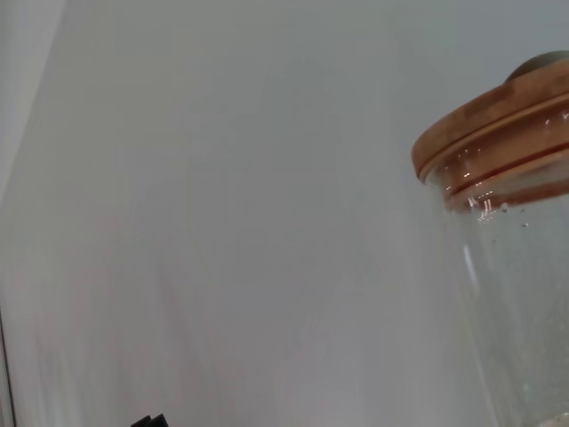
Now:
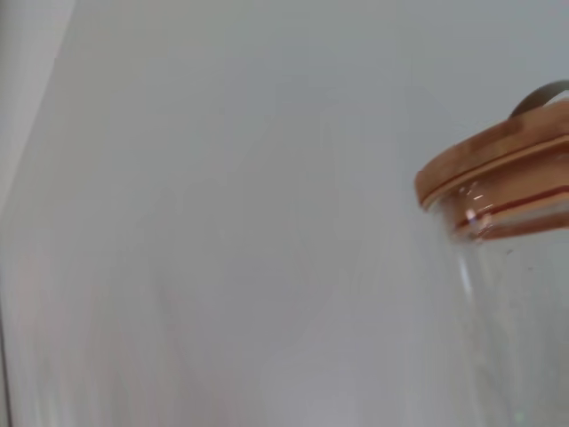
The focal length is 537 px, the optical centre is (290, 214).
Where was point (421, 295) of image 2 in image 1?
[420, 271]
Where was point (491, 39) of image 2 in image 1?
[482, 15]
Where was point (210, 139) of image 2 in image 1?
[206, 128]
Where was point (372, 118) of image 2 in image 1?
[367, 99]
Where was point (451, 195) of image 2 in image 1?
[447, 162]
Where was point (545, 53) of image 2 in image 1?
[535, 26]
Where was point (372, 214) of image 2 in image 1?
[369, 194]
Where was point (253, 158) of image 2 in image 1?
[251, 145]
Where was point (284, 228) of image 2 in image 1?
[283, 212]
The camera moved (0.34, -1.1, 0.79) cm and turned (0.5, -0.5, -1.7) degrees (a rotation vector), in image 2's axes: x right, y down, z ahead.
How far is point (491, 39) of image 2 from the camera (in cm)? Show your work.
In image 1: (482, 15)
Lens distortion: small
With the camera's turn undone = (482, 15) rotated by (-0.5, 0.5, 1.7) degrees = (492, 26)
Parallax in y = 26 − 39 = -13 px
Pixels from centre = 26 − 214 = -188 px
Depth = (focal length × move down − pixels from centre × move ahead) ÷ parallax = (537 × (-1.1) − (-188) × 0.79) ÷ (-13) = (-590.7 − (-148.52)) ÷ (-13) = -442.18 ÷ (-13) = 34.0 cm
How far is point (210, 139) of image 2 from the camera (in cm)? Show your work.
In image 1: (206, 128)
Lens distortion: small
With the camera's turn undone = (206, 128) rotated by (-0.5, 0.5, 1.7) degrees = (213, 131)
Parallax in y = 131 − 139 = -8 px, too small to triangulate
Depth ≈ 66.5 cm
